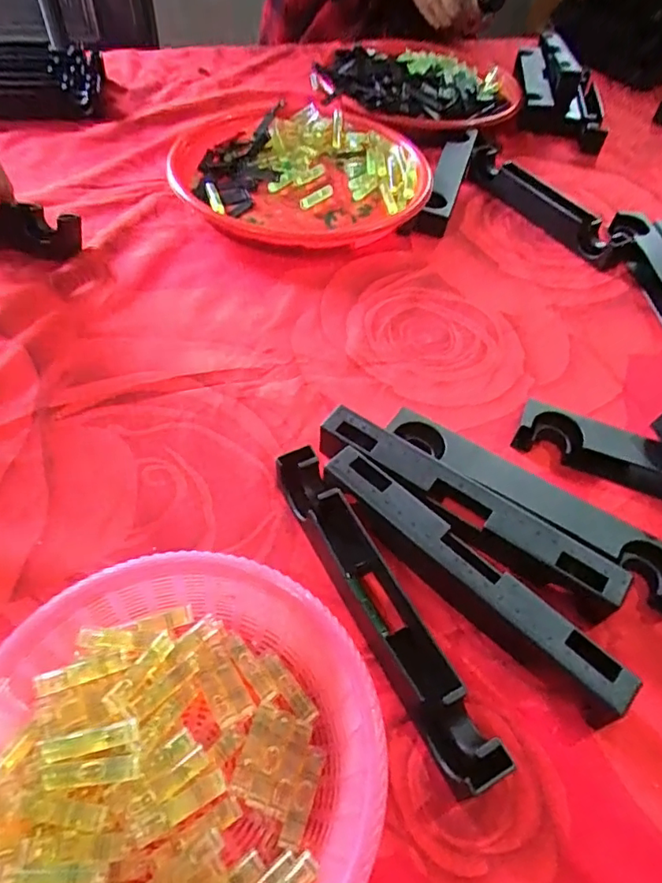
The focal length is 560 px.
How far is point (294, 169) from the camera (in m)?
0.569
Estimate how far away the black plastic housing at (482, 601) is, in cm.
31.3
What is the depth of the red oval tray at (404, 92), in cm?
72.2
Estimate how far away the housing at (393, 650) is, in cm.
30.2
